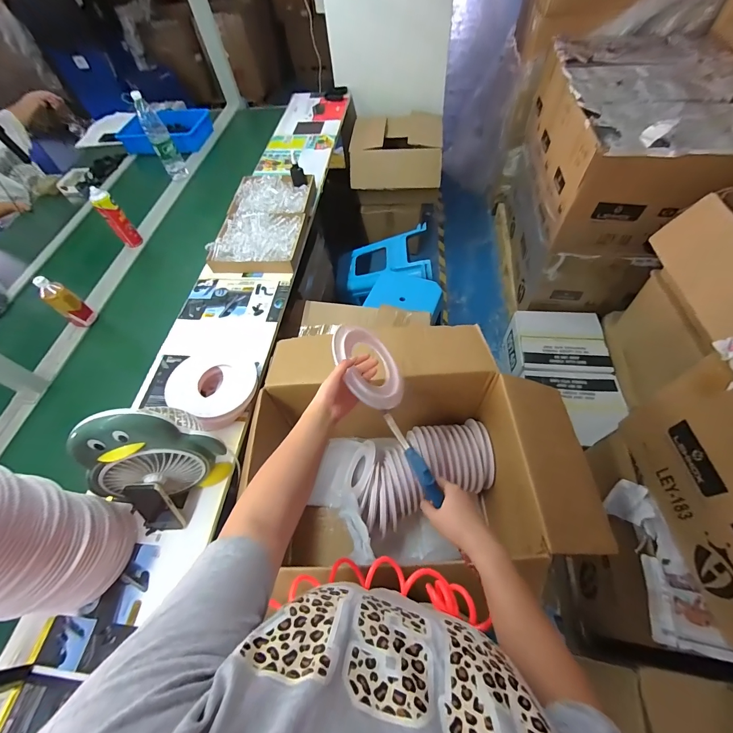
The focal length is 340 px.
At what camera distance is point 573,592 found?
1.180 metres

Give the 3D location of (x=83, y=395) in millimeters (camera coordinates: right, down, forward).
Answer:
(-908, 92, 1100)

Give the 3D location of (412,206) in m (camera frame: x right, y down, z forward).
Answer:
(0.268, -0.936, 2.004)

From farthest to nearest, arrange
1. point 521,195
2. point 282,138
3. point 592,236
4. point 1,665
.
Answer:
point 521,195 > point 282,138 > point 592,236 > point 1,665

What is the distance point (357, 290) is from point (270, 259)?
2.182 feet

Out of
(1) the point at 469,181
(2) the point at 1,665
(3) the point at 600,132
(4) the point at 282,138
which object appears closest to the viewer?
(2) the point at 1,665

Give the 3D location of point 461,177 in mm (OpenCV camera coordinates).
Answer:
(707, -1403, 2542)

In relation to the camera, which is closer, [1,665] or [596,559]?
[1,665]

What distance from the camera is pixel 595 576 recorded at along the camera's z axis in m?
1.057

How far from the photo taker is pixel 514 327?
5.457 feet

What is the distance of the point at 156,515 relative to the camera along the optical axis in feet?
2.744

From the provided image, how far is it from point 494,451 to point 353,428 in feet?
1.532

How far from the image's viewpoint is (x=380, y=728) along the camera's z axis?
0.759 ft

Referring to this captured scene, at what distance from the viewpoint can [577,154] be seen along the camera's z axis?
123.3 centimetres

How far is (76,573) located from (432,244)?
2.306m

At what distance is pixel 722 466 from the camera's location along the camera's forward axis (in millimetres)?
715

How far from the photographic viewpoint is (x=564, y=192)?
1.313m

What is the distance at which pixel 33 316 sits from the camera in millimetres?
1284

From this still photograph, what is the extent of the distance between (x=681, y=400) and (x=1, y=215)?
8.813 ft

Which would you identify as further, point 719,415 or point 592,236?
point 592,236

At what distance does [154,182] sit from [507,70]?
2.202 metres

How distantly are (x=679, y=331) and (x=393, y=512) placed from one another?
3.776 feet

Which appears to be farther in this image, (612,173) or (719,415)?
(612,173)
